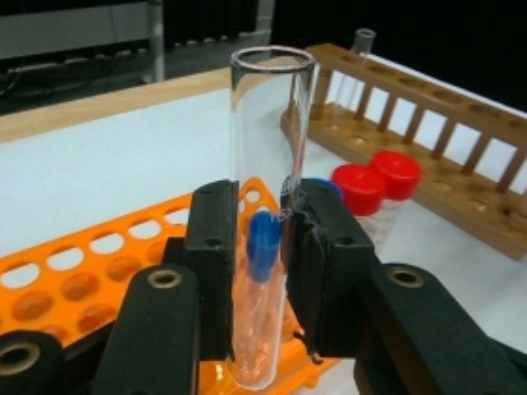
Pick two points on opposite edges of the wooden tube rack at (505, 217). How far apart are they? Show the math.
Physical size ~ 9.1 cm
Opposite edges: (418, 201), (460, 93)
Size in the image = sqrt((460 - 418)**2 + (201 - 93)**2) = 116 px
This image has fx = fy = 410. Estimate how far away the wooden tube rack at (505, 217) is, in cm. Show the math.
Depth = focal length * physical size / size in the image = 410 * 9.1 / 116 = 32.2 cm
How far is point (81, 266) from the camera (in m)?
0.206
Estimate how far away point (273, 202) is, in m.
0.076
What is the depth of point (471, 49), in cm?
99.2
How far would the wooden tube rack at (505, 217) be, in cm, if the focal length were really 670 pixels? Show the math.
Depth = focal length * physical size / size in the image = 670 * 9.1 / 116 = 52.6 cm
